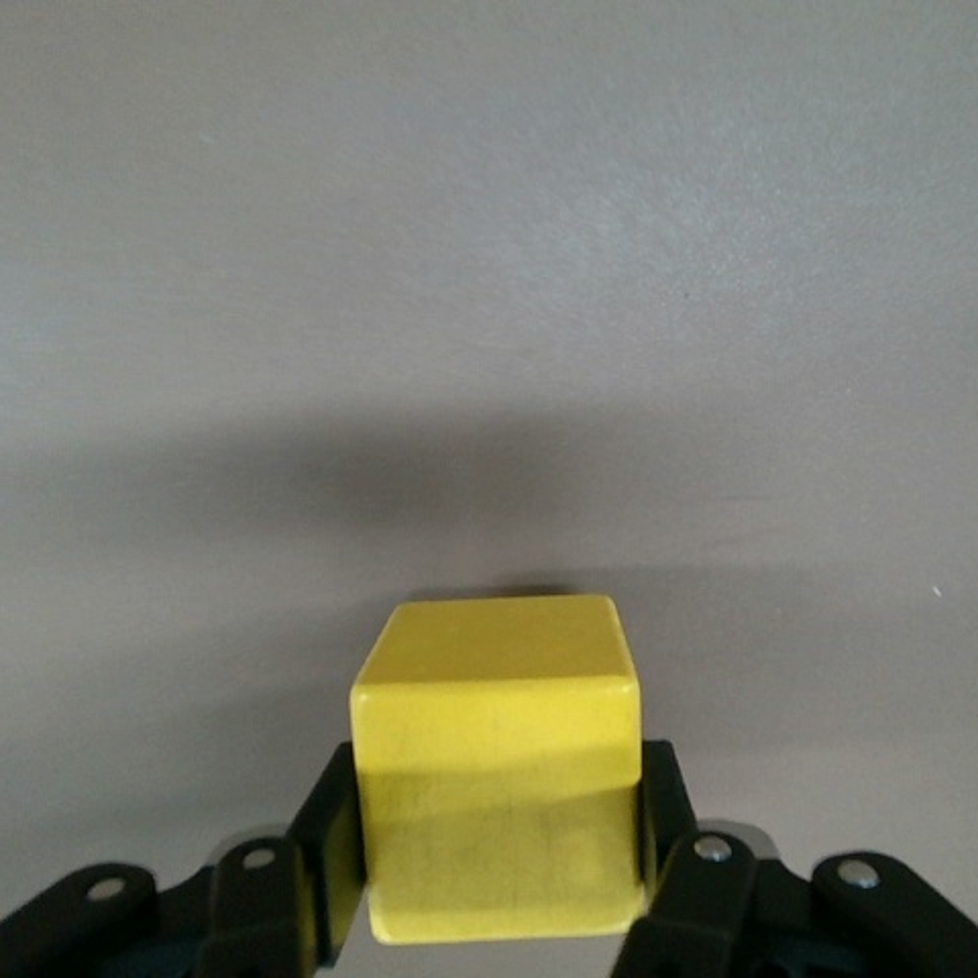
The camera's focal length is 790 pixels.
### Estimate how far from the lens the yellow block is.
13.3 centimetres

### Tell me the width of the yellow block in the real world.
4.9 centimetres

